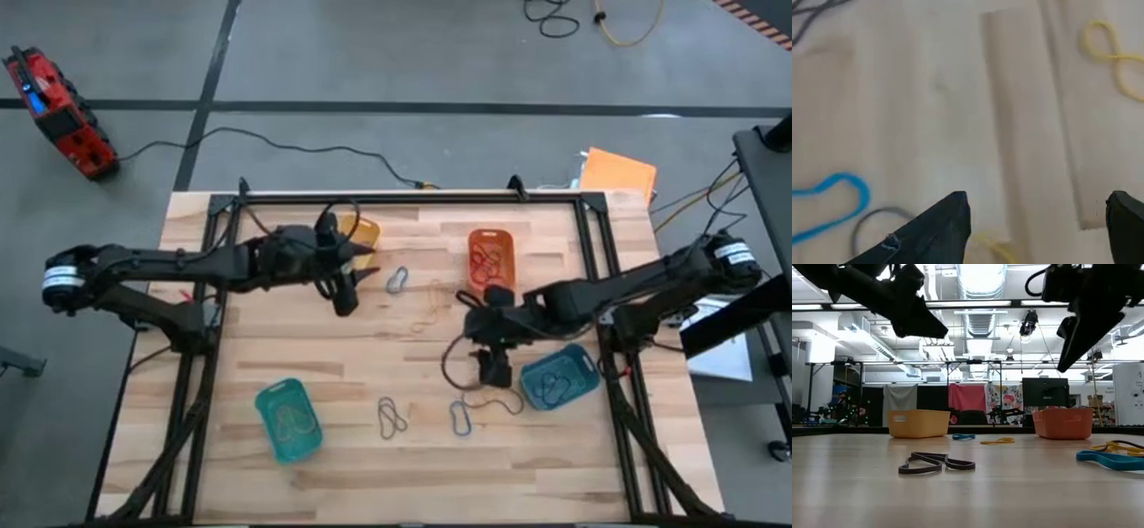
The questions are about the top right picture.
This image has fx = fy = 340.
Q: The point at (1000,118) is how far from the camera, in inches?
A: 8.9 in
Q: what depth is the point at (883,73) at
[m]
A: 0.243 m
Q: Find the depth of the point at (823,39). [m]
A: 0.253 m
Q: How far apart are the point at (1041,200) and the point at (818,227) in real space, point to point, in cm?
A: 14.1 cm
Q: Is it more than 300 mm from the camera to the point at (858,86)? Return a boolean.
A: false
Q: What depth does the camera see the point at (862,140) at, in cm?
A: 23.5 cm
